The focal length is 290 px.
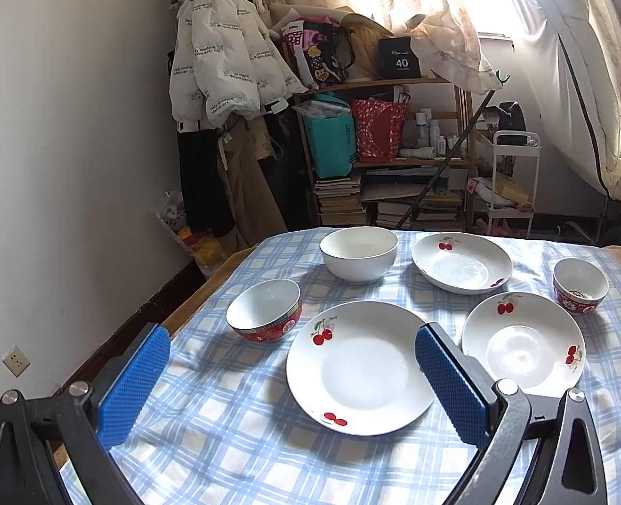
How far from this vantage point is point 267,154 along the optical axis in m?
1.151

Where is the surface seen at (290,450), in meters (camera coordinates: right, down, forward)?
(-0.018, 0.211, 0.257)

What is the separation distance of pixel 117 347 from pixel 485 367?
1231 millimetres

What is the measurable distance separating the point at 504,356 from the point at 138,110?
139.2 centimetres

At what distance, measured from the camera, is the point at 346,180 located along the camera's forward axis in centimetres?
115.0

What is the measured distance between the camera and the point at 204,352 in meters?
0.413

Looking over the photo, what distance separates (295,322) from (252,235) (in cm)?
90.7

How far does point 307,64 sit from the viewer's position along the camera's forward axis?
3.059ft

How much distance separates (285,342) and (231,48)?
0.855 m

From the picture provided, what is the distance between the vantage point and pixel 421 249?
19.96 inches

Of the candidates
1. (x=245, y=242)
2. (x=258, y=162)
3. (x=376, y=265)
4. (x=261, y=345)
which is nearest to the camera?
(x=261, y=345)

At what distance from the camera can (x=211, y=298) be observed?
53.4cm

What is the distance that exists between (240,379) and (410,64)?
1.105 metres

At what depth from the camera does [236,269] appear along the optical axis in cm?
62.7

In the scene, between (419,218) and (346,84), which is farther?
(419,218)

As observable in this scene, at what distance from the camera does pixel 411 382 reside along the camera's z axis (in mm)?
309

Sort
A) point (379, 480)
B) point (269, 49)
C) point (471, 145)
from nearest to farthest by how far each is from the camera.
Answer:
point (379, 480)
point (269, 49)
point (471, 145)

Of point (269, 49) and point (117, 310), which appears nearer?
point (269, 49)

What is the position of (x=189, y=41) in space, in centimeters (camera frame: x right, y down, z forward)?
(-38.3, -68.2, 69.8)

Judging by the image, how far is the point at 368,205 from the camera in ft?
4.014

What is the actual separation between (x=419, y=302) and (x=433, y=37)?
3.103 ft

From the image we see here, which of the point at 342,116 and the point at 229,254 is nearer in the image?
the point at 342,116

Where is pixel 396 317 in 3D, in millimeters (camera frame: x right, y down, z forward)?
(116, 87, 371)
